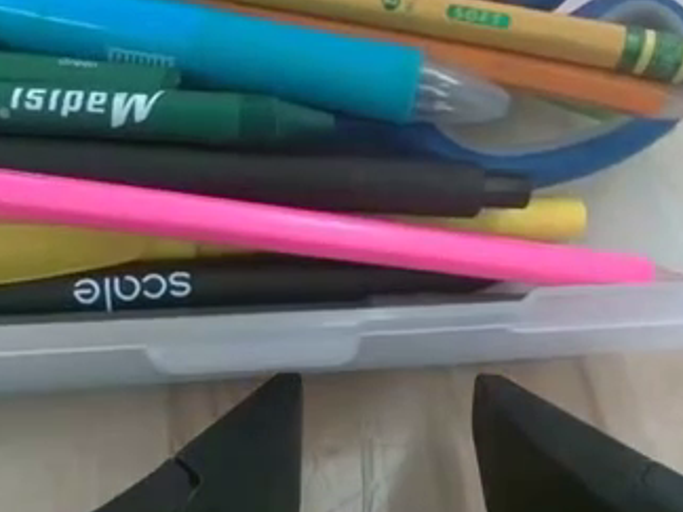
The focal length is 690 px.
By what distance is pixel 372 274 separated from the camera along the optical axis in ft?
0.363

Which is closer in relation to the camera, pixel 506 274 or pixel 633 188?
pixel 506 274

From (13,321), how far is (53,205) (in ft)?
0.058

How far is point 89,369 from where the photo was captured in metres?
0.094

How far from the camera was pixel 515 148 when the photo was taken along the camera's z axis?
0.425 feet

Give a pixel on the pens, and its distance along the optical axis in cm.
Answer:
(110, 55), 10.8 cm

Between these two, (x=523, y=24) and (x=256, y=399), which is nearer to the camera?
(x=256, y=399)

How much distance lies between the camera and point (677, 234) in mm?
150

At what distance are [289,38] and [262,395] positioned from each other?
55 mm

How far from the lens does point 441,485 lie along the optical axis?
11.8 cm

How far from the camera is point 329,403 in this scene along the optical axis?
121mm

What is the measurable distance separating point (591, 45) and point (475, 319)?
2.01 inches

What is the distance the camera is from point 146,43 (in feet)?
0.353

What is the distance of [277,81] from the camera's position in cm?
10.9

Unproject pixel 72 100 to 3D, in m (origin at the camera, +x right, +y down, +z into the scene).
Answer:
(-0.040, -0.023, 0.101)

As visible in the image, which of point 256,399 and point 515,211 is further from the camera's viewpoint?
point 515,211

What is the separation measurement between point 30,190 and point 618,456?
0.082 metres

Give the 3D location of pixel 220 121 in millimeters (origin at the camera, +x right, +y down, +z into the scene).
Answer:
(-18, -20, 104)
